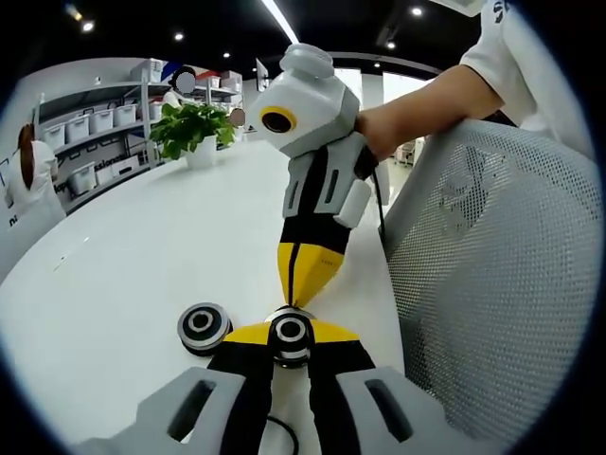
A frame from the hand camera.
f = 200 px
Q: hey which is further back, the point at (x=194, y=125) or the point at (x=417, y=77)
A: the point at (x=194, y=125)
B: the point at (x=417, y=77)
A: B
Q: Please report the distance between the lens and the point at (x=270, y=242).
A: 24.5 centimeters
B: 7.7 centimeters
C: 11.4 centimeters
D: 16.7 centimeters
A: A
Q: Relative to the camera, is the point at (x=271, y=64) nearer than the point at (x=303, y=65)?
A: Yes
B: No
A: B
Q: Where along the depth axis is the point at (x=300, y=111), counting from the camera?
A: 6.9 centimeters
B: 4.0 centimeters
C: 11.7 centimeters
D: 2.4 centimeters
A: C
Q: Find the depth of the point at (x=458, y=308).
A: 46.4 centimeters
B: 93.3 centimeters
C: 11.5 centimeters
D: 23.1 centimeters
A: C
